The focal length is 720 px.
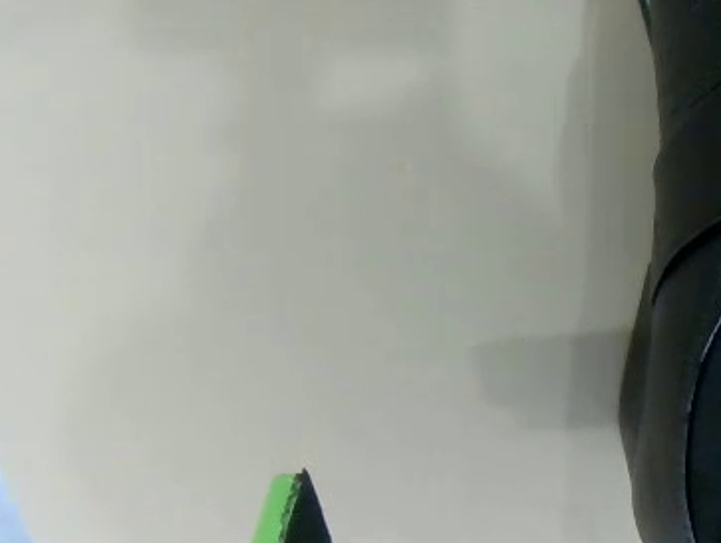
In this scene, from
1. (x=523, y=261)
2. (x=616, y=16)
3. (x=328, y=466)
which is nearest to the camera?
(x=616, y=16)

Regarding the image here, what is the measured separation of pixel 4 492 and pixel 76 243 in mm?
1486

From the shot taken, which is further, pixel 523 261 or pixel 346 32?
pixel 523 261

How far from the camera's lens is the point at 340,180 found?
186 millimetres

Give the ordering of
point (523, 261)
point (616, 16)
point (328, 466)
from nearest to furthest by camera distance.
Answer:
point (616, 16) → point (523, 261) → point (328, 466)

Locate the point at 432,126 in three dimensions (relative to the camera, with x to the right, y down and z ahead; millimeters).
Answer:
(18, -37, 180)

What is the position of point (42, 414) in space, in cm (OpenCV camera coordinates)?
(-10.3, 4.6, 21.5)

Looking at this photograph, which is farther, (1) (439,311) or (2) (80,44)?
(1) (439,311)

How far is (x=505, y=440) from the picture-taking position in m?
0.215

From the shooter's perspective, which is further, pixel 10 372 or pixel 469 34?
pixel 10 372

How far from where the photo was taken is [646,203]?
186 millimetres

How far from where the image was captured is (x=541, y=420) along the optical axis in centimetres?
21.2

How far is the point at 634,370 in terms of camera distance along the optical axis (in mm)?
202

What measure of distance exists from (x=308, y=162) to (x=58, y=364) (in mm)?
101

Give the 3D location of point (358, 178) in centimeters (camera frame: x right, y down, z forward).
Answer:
(-0.1, -2.4, 18.6)

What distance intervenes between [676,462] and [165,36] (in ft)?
0.501

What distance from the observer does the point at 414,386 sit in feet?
0.683

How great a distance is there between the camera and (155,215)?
191 mm

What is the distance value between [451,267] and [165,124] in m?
0.085

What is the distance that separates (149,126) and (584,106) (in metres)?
0.114

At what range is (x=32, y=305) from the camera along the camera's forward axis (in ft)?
0.661

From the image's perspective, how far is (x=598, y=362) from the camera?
0.205 m

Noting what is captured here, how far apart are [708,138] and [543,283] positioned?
0.087 metres
